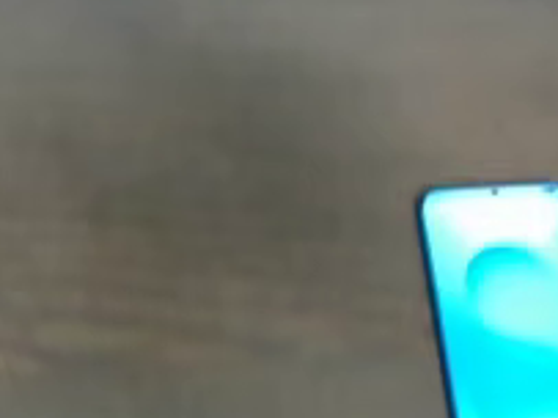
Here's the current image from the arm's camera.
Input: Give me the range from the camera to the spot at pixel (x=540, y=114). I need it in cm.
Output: 46.3cm or so.
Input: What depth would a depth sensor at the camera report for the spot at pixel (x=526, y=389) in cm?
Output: 39.1cm, roughly.
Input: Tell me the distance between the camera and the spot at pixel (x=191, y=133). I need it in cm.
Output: 43.5cm from the camera.
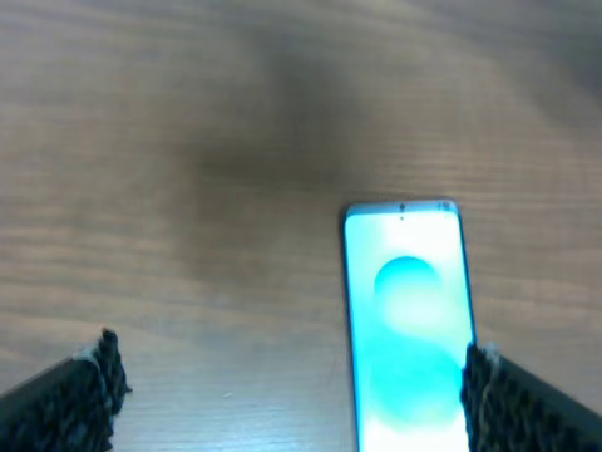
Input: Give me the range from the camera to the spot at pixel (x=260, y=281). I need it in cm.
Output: 21.6cm or so.
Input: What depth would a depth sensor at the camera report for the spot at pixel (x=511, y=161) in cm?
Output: 25.3cm, roughly.
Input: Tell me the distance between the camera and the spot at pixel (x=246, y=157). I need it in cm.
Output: 22.6cm from the camera.
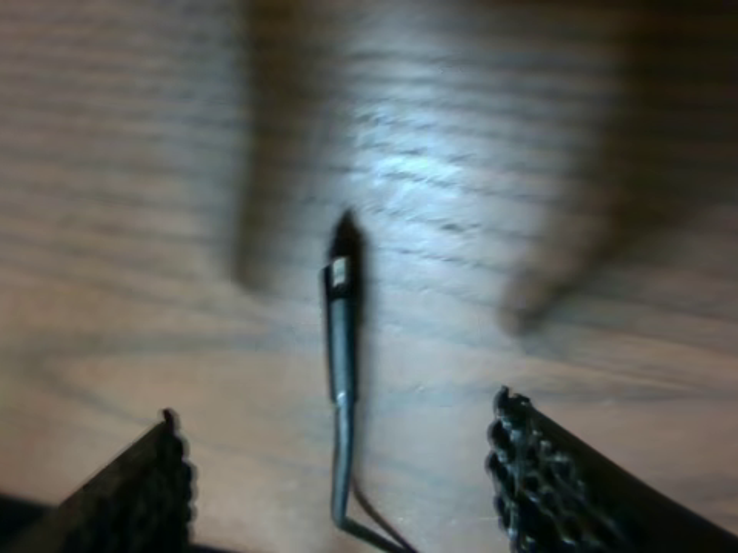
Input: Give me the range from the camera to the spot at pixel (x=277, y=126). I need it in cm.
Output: 7.7cm or so.
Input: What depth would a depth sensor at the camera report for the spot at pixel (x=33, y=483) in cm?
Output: 23.2cm, roughly.
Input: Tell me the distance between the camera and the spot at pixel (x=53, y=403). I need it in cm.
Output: 16.2cm from the camera.
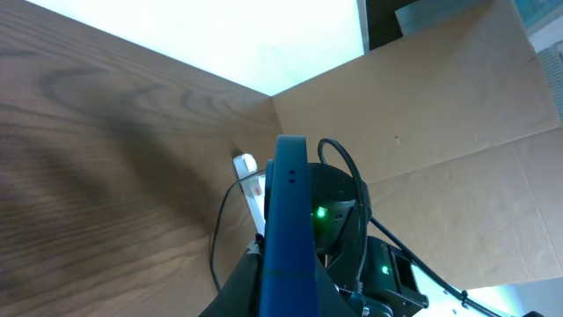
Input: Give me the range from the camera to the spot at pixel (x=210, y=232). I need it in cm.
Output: 48.0cm or so.
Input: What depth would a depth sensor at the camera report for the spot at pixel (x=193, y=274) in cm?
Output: 41.1cm, roughly.
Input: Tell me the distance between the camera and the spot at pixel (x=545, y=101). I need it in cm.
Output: 76.4cm from the camera.
